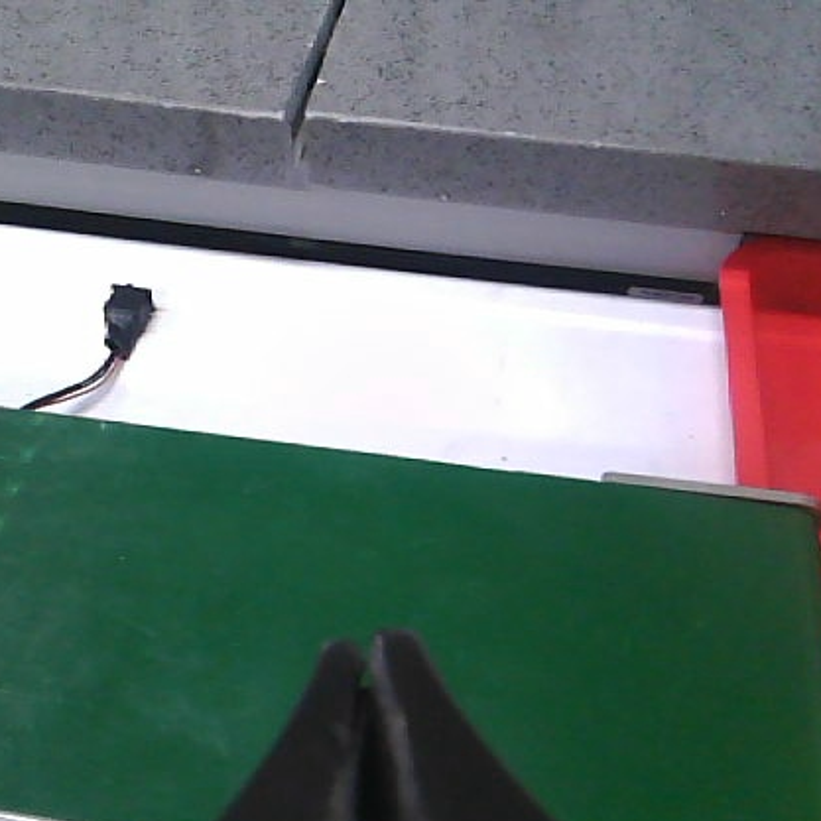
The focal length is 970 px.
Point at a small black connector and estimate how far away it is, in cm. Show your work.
Position in the image: (126, 310)
Edge pixels: (129, 286), (129, 353)
Apparent size = 353 − 286 = 67 px
Actual size ≈ 3.6 cm
Distance from the camera = focal length × actual size ÷ apparent size = 970 × 3.6 ÷ 67 = 52.1 cm
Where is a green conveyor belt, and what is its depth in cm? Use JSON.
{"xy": [65, 619], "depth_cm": 32.4}
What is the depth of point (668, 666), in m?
0.315
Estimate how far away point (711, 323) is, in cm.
50.4
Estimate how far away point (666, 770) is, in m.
0.295
